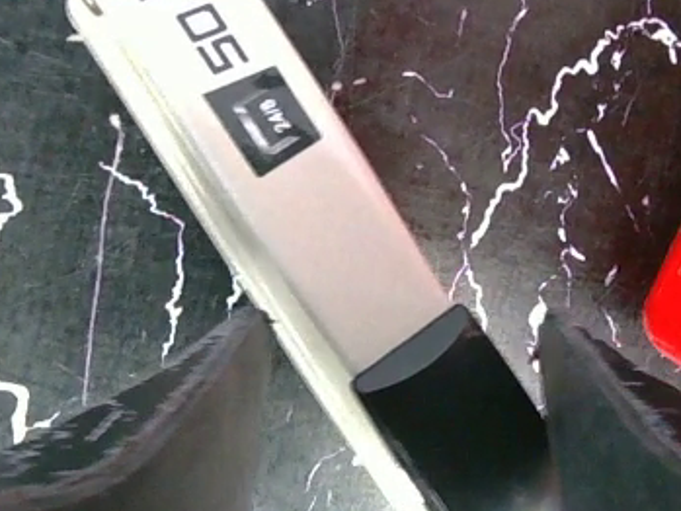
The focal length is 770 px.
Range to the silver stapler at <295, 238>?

Estimated at 12.6 cm.

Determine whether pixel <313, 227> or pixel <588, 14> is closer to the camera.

Closer: pixel <313, 227>

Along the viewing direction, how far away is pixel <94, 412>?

9.8 cm from the camera.

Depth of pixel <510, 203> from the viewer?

Approximately 18.9 cm.

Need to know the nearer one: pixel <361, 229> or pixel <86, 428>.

Pixel <86, 428>, by the look of it.

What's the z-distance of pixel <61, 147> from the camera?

About 16.1 cm from the camera.

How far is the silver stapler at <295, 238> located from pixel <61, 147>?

Roughly 6.4 cm in a straight line.

